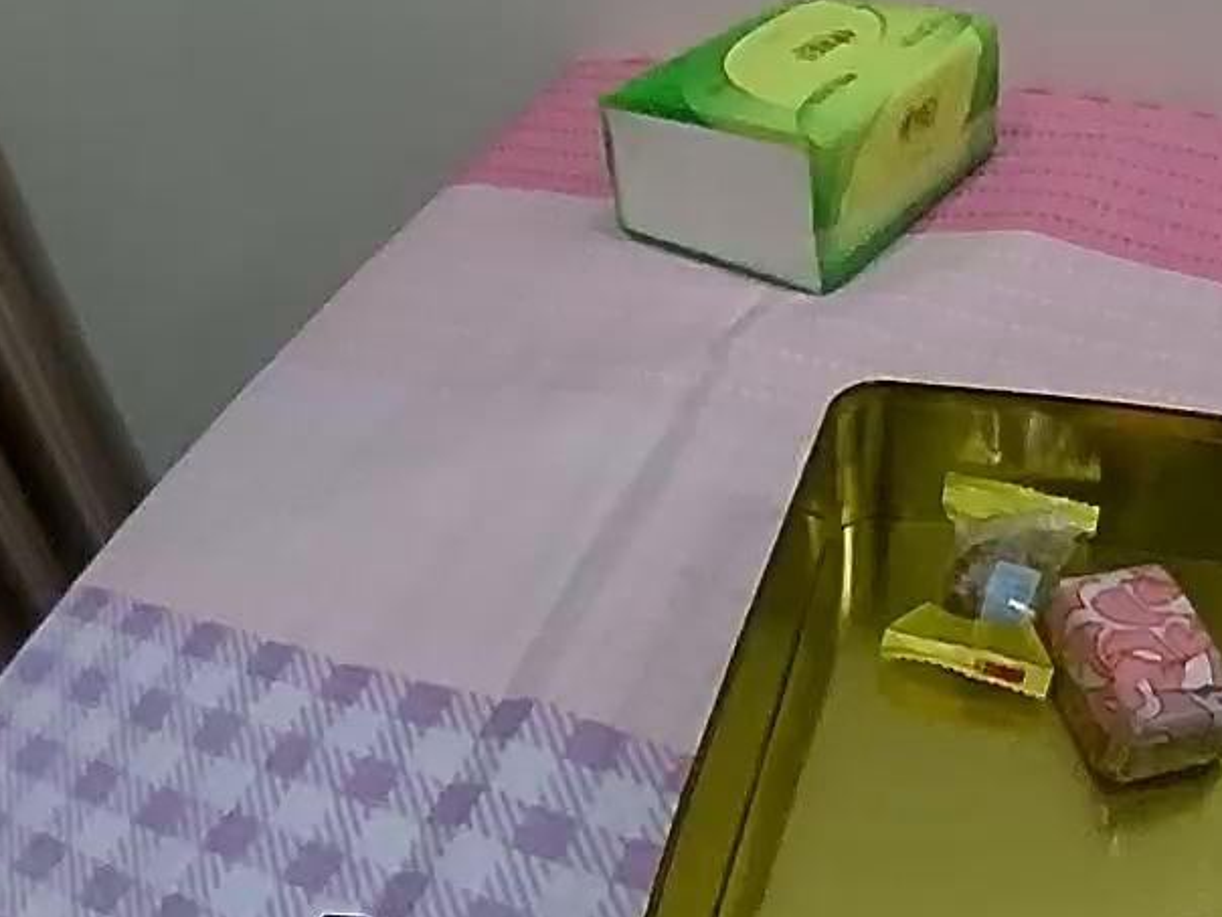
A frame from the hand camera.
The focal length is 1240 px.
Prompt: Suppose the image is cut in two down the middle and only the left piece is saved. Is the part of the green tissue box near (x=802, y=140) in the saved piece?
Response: No

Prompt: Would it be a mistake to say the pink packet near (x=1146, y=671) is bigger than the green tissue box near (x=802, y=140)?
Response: Yes

